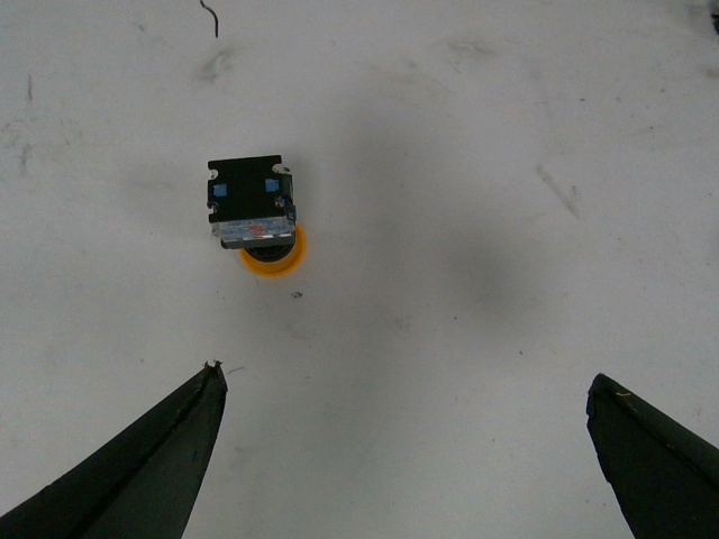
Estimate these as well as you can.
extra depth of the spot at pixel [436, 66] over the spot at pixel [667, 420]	223 mm
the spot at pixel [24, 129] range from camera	280 mm
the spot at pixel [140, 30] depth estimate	305 mm
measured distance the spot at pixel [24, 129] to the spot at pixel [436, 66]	270 mm
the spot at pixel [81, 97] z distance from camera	288 mm
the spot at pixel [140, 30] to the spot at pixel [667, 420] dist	361 mm
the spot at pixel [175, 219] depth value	267 mm
